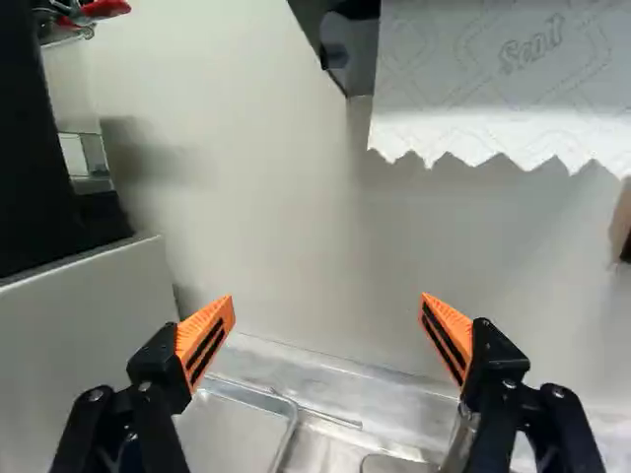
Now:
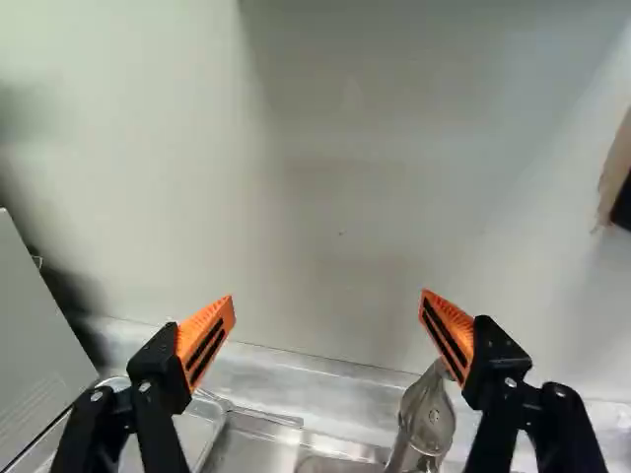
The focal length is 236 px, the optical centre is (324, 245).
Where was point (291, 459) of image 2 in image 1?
[356, 457]
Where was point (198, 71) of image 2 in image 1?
[311, 151]
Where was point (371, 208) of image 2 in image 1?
[428, 245]
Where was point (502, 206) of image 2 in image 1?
[531, 246]
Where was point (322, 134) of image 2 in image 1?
[395, 193]
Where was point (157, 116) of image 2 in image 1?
[275, 178]
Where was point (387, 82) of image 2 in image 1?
[445, 162]
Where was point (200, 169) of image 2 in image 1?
[300, 214]
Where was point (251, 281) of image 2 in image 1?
[325, 298]
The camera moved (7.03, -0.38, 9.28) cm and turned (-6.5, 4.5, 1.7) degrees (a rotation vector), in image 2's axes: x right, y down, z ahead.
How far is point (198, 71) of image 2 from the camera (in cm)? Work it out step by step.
Match in image 1: (311, 151)
Lens distortion: small
With the camera's turn undone = (311, 151) rotated by (6.5, -4.5, -1.7) degrees = (288, 118)
Parallax in x = 288 − 198 = 90 px
Pixels from centre = 288 − 324 = -36 px
Depth = (focal length × move right − pixels from centre × move ahead) / parallax = (236 × 7.03 − (-36) × 9.28) / 90 = (1659.08 − (-334.08)) / 90 = 1993.16 / 90 = 22.1 cm
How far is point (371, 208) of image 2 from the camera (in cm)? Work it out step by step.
Match in image 1: (428, 245)
Lens distortion: small
With the camera's turn undone = (428, 245) rotated by (6.5, -4.5, -1.7) degrees = (407, 216)
Parallax in x = 407 − 371 = 36 px
Pixels from centre = 407 − 324 = 83 px
Depth = (focal length × move right − pixels from centre × move ahead) / parallax = (236 × 7.03 − 83 × 9.28) / 36 = (1659.08 − 770.24) / 36 = 888.84 / 36 = 24.7 cm
